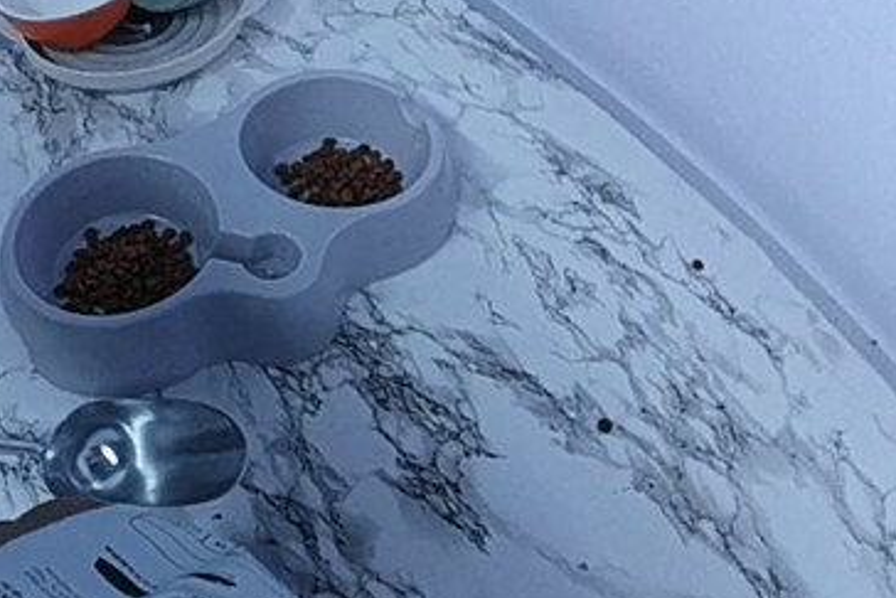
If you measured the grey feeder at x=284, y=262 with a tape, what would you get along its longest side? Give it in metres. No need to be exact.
0.28 metres, roughly.
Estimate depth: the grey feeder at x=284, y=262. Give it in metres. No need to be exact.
It's about 0.49 metres away.
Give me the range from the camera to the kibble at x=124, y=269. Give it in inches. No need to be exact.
Maybe 20 inches.
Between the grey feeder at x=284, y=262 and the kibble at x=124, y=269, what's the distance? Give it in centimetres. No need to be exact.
Best guess: 10 centimetres.
